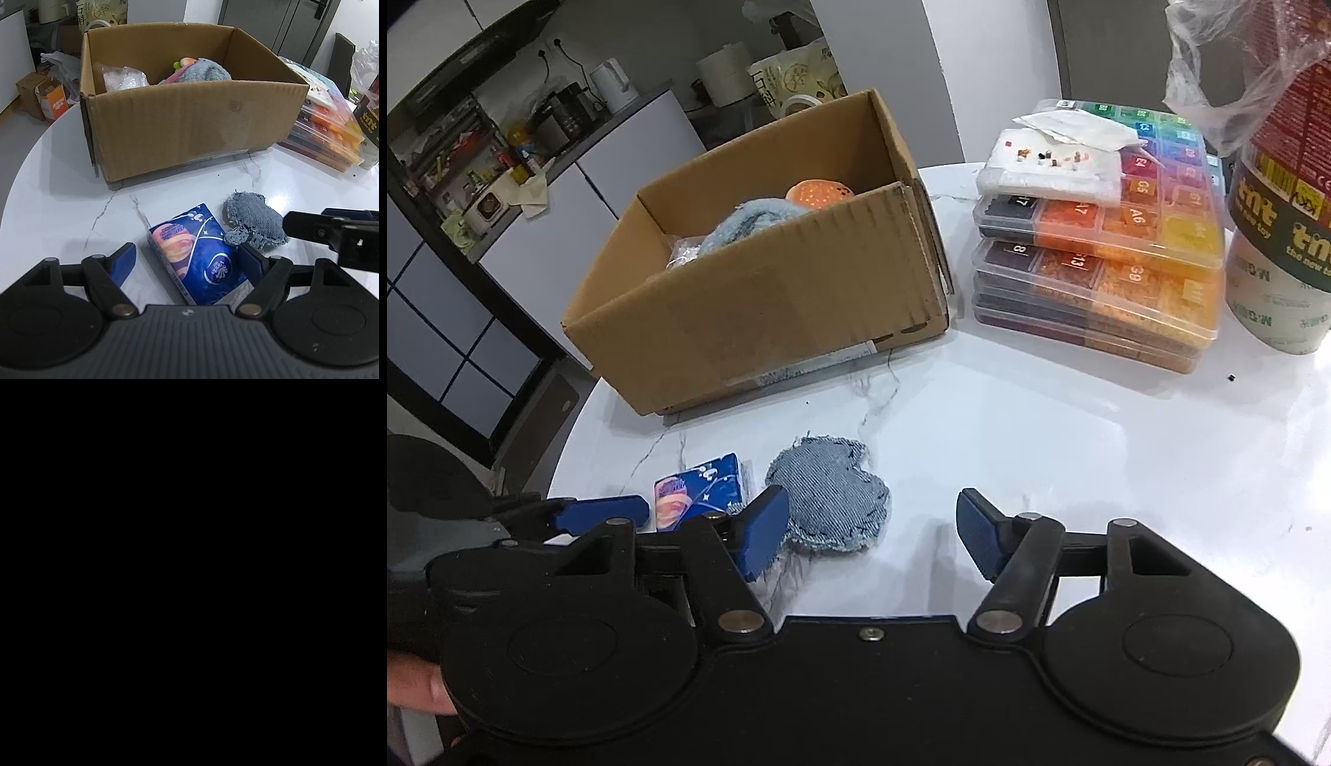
* **farther one between the orange toy at 818,192 and the box at 771,307:** orange toy
* **viewer distance to the tissue pack at 700,490 (centimetres):** 21
* **depth reading for the pillow at 829,495 (centimetres):** 19
* **viewer distance to pixel 1050,220 (centimetres):** 19
